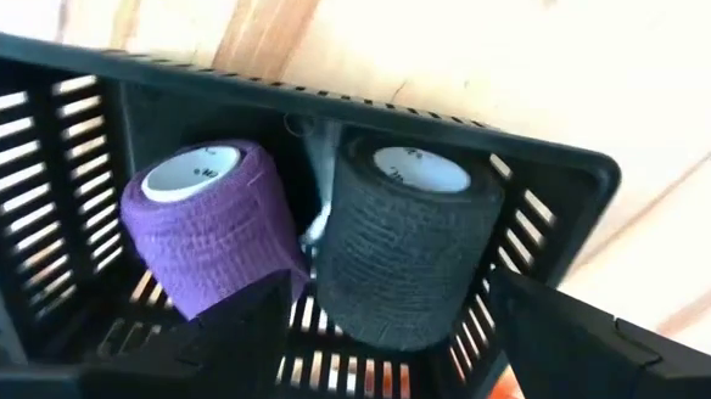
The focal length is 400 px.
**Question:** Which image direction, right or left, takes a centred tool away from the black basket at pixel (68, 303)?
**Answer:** Right

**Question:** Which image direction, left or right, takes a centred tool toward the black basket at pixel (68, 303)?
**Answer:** Left

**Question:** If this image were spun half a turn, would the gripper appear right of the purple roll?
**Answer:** No

